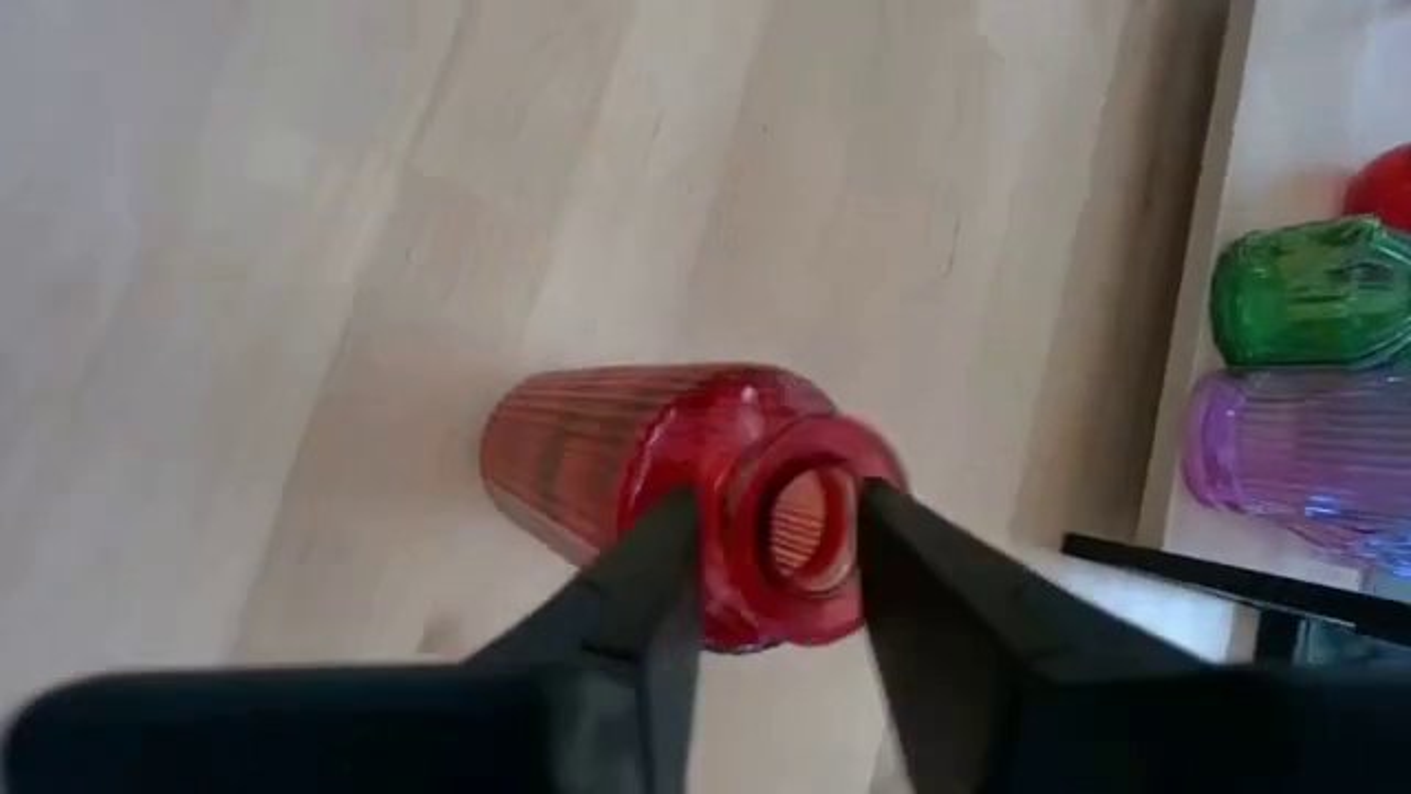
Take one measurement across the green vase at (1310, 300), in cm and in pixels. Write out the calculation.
Actual size ≈ 6.1 cm
Endpoints: (1310, 223), (1310, 365)
Apparent size = 365 − 223 = 142 px
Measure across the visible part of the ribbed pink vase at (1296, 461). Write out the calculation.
Actual size ≈ 6.7 cm
Endpoints: (1296, 371), (1296, 530)
Apparent size = 530 − 371 = 159 px
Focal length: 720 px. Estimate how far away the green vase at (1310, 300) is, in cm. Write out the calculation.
Distance = focal length × actual size / apparent size = 720 × 6.1 / 142 = 30.9 cm
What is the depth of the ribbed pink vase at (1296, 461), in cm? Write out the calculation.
Distance = focal length × actual size / apparent size = 720 × 6.7 / 159 = 30.3 cm
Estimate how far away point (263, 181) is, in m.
0.186
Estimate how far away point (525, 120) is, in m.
0.218
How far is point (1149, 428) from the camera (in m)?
0.372
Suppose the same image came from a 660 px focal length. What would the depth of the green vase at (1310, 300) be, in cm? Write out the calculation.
Distance = focal length × actual size / apparent size = 660 × 6.1 / 142 = 28.4 cm
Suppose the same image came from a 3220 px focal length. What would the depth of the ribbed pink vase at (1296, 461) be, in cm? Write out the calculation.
Distance = focal length × actual size / apparent size = 3220 × 6.7 / 159 = 135.7 cm
